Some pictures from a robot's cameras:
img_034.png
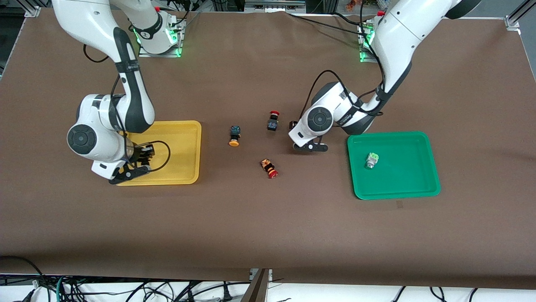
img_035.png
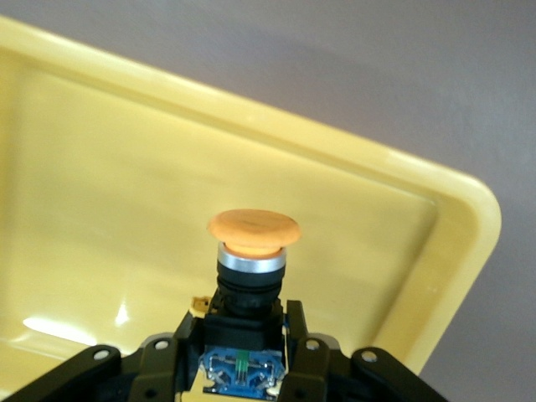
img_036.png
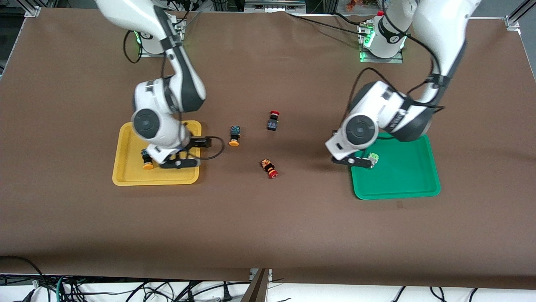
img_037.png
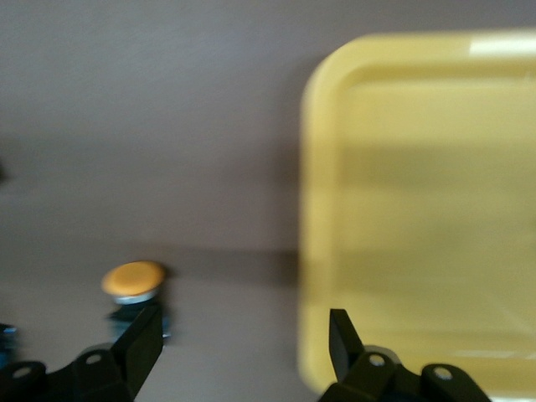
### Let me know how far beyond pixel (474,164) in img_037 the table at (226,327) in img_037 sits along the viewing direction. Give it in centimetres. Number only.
5.8

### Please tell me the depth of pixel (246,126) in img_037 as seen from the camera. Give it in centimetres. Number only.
22.8

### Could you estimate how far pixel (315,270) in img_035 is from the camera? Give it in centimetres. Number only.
23.8

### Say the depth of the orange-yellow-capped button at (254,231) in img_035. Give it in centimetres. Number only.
13.2

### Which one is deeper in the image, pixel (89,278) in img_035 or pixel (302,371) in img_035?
pixel (89,278) in img_035

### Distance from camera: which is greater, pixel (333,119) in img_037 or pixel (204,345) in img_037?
pixel (204,345) in img_037

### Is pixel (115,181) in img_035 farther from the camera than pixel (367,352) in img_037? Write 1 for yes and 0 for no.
1

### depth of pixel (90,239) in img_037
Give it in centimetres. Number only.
26.6

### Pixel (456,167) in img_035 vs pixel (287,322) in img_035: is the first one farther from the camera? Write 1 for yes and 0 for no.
1

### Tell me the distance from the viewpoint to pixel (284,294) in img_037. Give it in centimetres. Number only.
26.9

